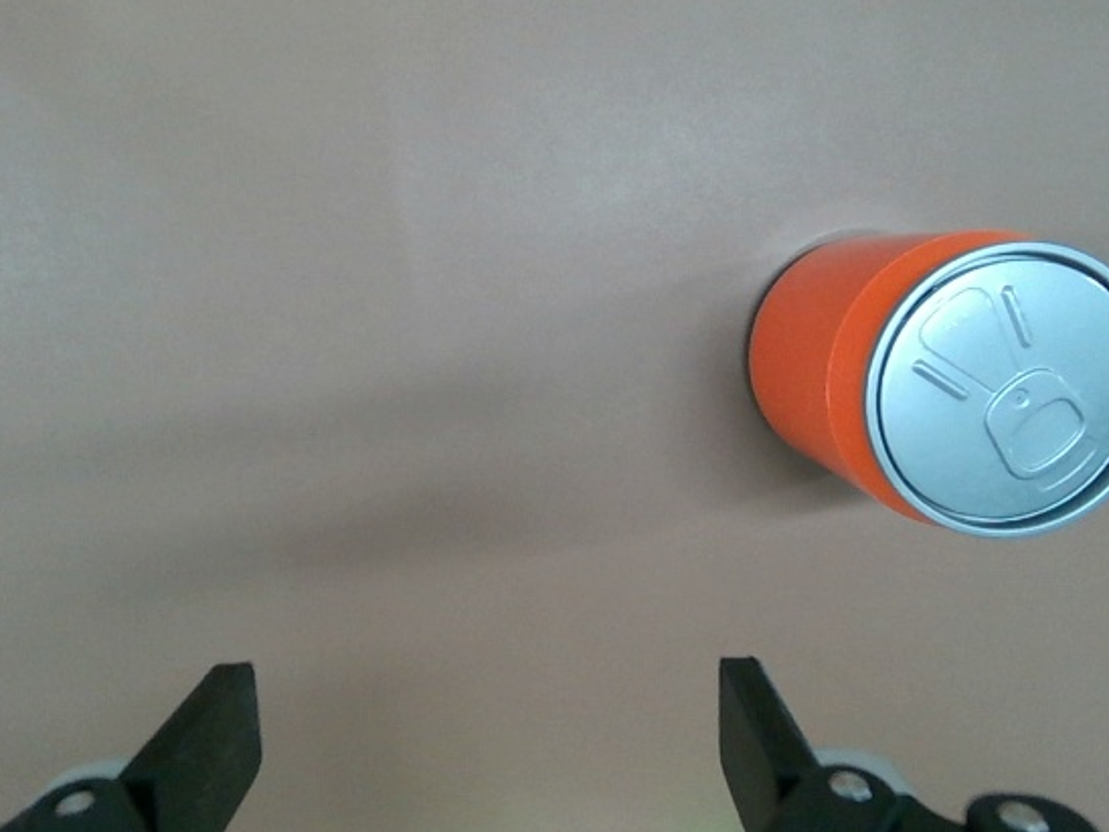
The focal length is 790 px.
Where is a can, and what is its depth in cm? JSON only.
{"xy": [970, 373], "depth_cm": 42.4}
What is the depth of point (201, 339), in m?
0.619
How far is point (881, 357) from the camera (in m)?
0.423
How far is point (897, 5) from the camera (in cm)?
58.3
